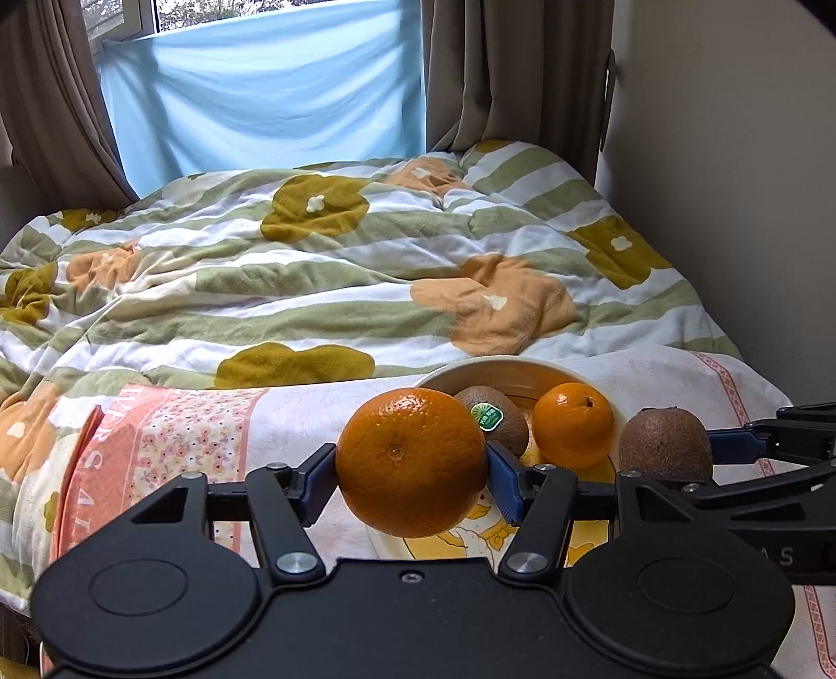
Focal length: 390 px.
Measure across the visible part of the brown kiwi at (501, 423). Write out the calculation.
Actual span ≈ 5.7 cm
Edge pixels: (474, 385), (523, 452)
Apparent span = √((523 − 474)² + (452 − 385)²) = 83 px
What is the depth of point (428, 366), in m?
0.559
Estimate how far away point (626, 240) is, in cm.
75.2
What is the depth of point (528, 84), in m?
0.893
